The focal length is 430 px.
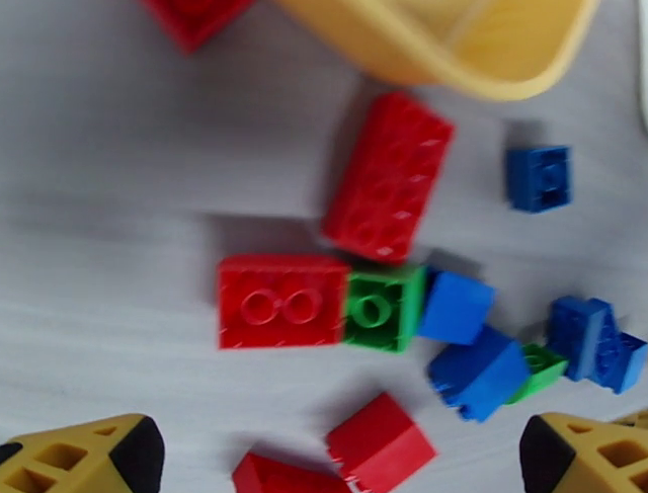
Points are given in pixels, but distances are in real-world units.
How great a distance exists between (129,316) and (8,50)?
0.397ft

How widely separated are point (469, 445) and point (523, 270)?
0.394 ft

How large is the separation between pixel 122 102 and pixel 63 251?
61 mm

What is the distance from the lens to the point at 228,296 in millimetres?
147

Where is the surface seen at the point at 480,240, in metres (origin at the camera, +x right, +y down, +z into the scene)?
(0.080, -0.003, 0.209)

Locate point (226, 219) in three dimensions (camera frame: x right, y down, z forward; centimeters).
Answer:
(-3.8, -1.1, 16.2)

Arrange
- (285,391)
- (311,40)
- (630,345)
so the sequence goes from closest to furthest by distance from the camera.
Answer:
(311,40) → (285,391) → (630,345)

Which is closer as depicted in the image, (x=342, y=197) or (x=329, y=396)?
(x=342, y=197)

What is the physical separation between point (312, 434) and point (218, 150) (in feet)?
0.462

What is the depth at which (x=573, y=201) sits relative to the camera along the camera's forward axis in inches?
9.16

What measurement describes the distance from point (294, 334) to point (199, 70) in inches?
4.18

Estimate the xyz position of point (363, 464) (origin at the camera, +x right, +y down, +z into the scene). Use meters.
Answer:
(0.018, 0.098, 0.173)

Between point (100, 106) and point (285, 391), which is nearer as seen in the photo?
point (100, 106)

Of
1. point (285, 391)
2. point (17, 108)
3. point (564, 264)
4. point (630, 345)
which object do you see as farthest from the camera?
point (630, 345)

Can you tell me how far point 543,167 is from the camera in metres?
0.192

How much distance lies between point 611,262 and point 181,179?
0.966 feet

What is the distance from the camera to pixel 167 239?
0.155 m

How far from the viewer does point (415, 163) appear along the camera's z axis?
0.532 ft

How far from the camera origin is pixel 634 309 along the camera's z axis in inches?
11.73

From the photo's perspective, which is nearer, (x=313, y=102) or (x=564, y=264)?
(x=313, y=102)

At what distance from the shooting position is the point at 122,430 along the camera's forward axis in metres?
0.078

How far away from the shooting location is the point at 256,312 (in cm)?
15.1

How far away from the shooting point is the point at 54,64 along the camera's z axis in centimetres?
12.4
